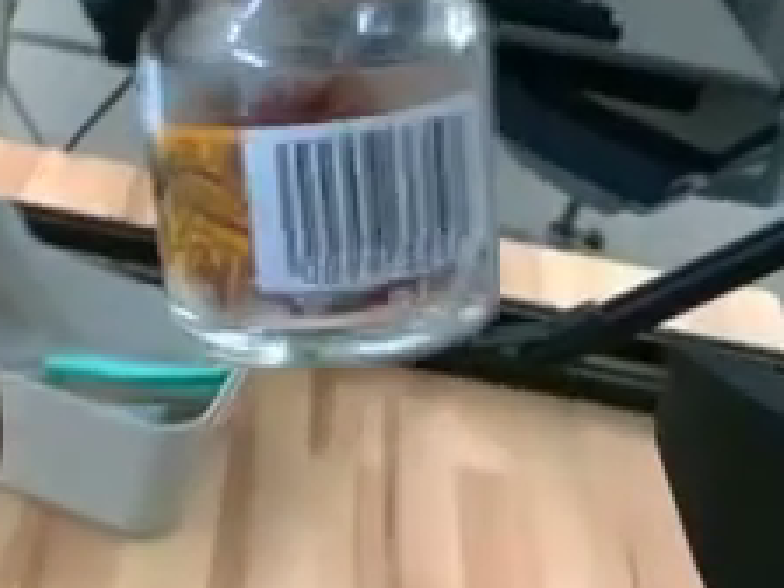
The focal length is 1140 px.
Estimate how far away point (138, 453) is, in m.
0.535
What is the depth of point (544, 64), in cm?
112.1
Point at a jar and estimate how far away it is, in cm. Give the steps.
Location: (316, 43)
Opposite edges: (141, 82), (488, 68)
Apparent size = √((488 − 141)² + (82 − 68)²) = 347 px
Actual size ≈ 3.7 cm
Distance = focal length × actual size / apparent size = 1140 × 3.7 / 347 = 12.2 cm
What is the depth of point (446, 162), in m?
0.117
